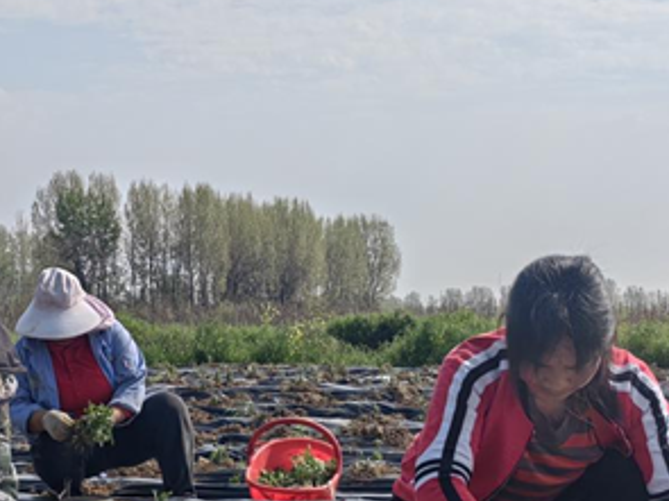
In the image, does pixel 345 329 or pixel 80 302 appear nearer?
pixel 80 302

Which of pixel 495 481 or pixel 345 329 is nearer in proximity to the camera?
pixel 495 481

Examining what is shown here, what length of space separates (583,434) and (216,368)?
12.0m

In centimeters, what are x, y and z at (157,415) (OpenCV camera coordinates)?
(-70, 65, 515)

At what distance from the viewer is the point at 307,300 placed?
37197mm

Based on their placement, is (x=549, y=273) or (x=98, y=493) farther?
(x=98, y=493)

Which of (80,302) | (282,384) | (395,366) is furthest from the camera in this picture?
(395,366)

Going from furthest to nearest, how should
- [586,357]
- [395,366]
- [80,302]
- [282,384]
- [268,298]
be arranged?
[268,298] > [395,366] > [282,384] > [80,302] > [586,357]

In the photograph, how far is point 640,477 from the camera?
3.22m

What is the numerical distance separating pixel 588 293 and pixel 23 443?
5.58m

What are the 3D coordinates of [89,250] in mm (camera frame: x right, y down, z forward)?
(-6457, -5, 34518)

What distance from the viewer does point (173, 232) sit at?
37.5 m

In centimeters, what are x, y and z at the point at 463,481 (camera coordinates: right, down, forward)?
(29, 52, 295)

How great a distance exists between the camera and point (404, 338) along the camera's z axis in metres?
17.3

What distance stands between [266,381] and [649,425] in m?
9.10

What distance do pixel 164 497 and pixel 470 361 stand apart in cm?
243

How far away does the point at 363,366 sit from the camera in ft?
51.8

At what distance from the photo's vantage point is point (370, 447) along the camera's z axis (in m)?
7.66

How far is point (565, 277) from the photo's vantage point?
2863mm

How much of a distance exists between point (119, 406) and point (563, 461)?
2104 millimetres

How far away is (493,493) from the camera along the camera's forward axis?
3182mm

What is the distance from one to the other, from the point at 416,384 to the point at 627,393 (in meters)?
8.57

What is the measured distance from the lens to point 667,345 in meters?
16.4
